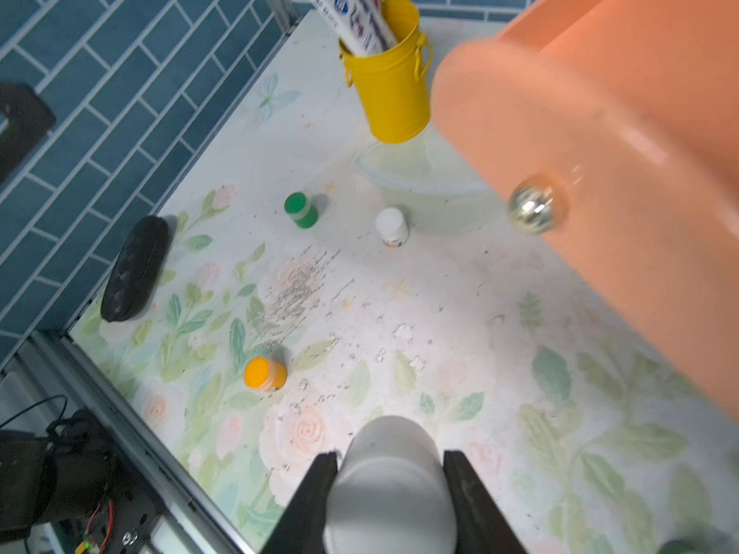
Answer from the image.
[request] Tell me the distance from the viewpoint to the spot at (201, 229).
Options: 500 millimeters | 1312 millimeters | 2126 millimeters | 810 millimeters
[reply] 500 millimeters
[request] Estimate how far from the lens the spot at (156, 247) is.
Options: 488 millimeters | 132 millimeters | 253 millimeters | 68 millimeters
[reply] 488 millimeters
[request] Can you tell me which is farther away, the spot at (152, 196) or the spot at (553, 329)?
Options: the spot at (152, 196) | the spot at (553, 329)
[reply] the spot at (152, 196)
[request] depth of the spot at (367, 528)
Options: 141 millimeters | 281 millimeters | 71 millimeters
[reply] 71 millimeters
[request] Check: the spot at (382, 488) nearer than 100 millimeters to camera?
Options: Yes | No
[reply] Yes
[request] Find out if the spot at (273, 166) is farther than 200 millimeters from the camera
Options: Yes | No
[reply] Yes
